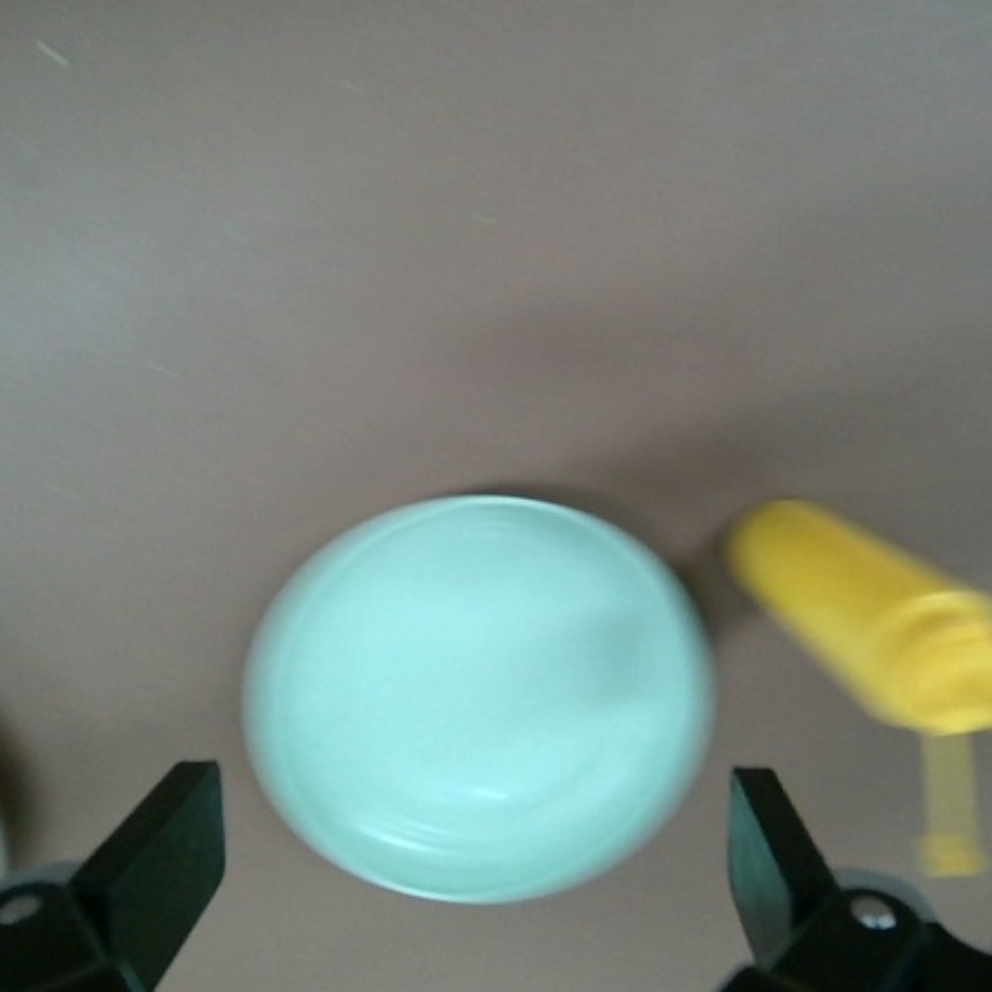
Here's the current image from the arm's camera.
**Question:** If this image were projected onto a see-through screen, is the yellow squeeze bottle at (930,656) on the right or left for viewers behind the screen?
a. right
b. left
**Answer:** b

**Question:** The yellow squeeze bottle at (930,656) lands on which side, right or left, if the image is flipped top-to-bottom?
a. left
b. right
**Answer:** b

